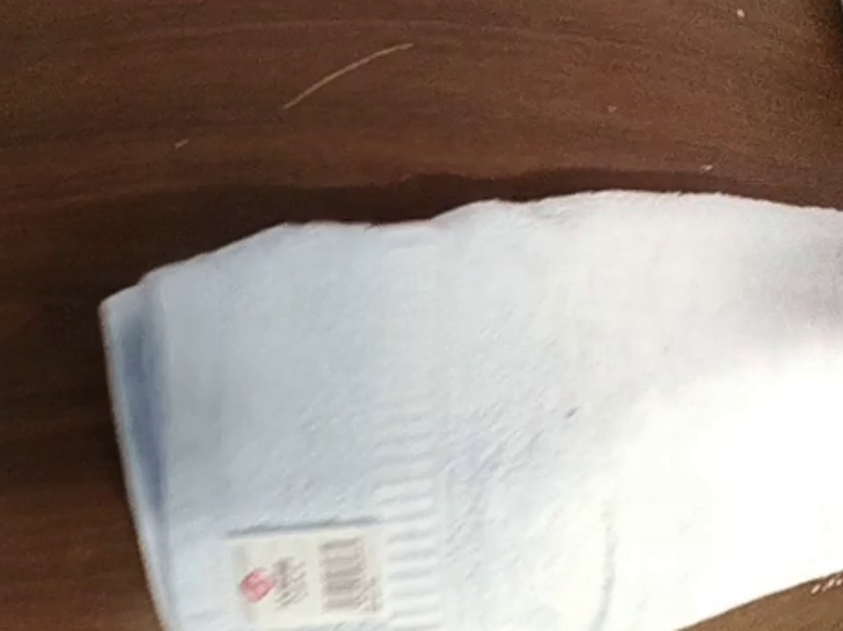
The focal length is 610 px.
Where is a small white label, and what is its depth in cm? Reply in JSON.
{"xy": [309, 577], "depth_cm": 18.7}
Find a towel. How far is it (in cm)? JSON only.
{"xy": [504, 438], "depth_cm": 20.2}
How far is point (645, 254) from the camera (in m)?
0.220
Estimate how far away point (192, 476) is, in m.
0.178
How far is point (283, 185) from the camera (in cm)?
19.5
